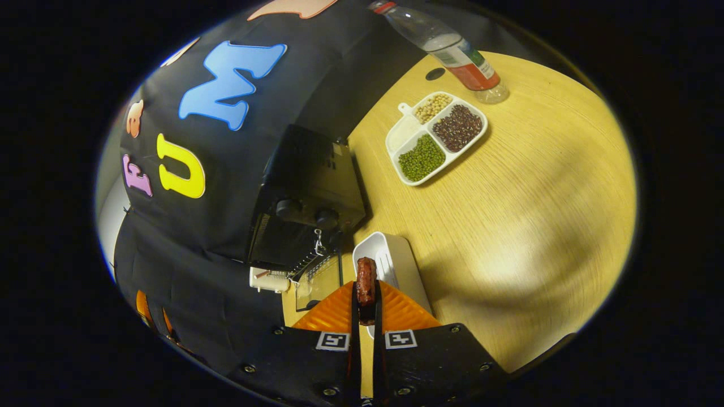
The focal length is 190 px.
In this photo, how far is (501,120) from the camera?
142 millimetres

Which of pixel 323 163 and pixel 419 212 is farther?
pixel 323 163

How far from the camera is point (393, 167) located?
0.296 meters

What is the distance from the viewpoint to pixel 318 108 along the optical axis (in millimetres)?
424

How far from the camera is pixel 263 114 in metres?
0.405

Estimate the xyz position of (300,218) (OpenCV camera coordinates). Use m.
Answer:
(-0.096, 0.020, 0.267)

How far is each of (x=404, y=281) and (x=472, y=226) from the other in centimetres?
9.6

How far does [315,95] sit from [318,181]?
330 millimetres

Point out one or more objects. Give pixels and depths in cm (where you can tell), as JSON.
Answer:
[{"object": "food", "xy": [366, 281], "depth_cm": 10.7}, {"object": "white container", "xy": [395, 265], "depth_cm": 18.1}, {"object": "plastic bottle", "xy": [452, 47]}]

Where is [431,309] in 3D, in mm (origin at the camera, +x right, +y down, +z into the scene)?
(78, 132, 163)

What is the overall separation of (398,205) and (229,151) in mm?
583

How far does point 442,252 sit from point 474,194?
8.1 centimetres

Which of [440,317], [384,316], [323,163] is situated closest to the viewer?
[384,316]

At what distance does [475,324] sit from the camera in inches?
4.46

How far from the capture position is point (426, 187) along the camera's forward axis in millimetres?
226

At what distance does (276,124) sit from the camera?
0.439 meters

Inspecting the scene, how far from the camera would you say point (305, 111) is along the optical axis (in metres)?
0.423

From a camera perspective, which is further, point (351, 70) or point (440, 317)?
point (351, 70)
